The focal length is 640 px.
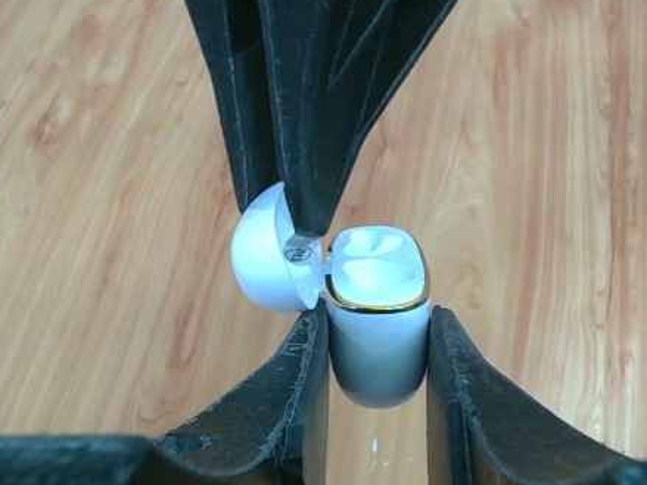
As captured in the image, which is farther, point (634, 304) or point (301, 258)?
point (634, 304)

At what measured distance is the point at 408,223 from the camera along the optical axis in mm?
479

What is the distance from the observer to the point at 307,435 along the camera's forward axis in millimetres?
87

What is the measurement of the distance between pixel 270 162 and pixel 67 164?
462 mm

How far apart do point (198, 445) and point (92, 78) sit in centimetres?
59.6

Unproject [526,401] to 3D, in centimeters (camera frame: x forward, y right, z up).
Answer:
(9.0, 2.9, -2.3)

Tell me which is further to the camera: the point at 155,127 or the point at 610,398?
the point at 155,127

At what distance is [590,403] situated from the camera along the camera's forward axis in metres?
0.395

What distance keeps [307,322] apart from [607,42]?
50.0 cm

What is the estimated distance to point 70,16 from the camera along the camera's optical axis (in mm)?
656

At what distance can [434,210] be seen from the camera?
481mm

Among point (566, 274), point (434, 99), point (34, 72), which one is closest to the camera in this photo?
point (566, 274)

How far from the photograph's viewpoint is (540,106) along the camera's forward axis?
19.91 inches

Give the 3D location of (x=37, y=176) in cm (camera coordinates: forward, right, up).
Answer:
(56.8, -24.1, 5.6)

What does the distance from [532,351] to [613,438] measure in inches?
2.89

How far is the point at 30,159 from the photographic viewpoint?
578mm

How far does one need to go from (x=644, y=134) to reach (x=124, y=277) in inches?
16.47

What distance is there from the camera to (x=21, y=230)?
54.4cm

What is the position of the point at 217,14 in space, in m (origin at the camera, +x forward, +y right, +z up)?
(0.138, -0.022, 0.048)

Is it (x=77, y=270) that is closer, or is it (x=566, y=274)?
(x=566, y=274)

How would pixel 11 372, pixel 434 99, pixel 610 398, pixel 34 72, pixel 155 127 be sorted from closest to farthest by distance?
1. pixel 610 398
2. pixel 11 372
3. pixel 434 99
4. pixel 155 127
5. pixel 34 72

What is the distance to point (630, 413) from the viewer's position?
38.7cm
